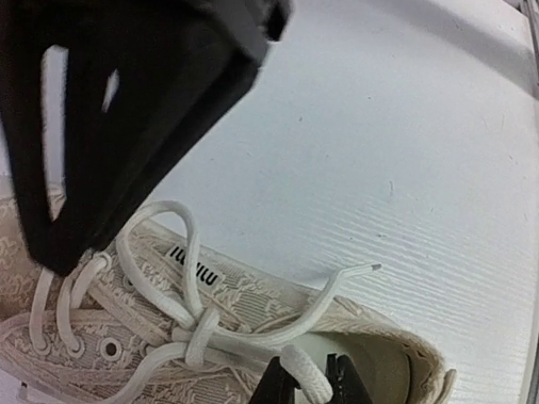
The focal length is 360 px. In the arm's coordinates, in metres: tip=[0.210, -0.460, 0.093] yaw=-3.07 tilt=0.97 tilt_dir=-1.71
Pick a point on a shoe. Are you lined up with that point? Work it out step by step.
Shoe: pixel (161, 333)
Where the gripper would land if lowered straight down: (267, 363)
Error right in the picture ~ -0.047 m
Error up in the picture ~ 0.008 m
Picture right, in the arm's axes = (cos(yaw), sin(yaw)) = (cos(-3.07), sin(-3.07)) = (-0.997, -0.072)
Picture up, in the arm's axes = (-sin(yaw), cos(yaw)) = (0.072, -0.997)
Move = error right * picture right + error up * picture up = -0.047 * (-0.997, -0.072) + 0.008 * (0.072, -0.997) = (0.047, -0.005) m
Target = tip + move = (0.210, -0.460) + (0.047, -0.005) = (0.257, -0.465) m
Length of the move = sqrt(0.047**2 + (-0.005)**2) = 0.047 m
Lined up (within 0.02 m)? 0.047 >= 0.02, so no
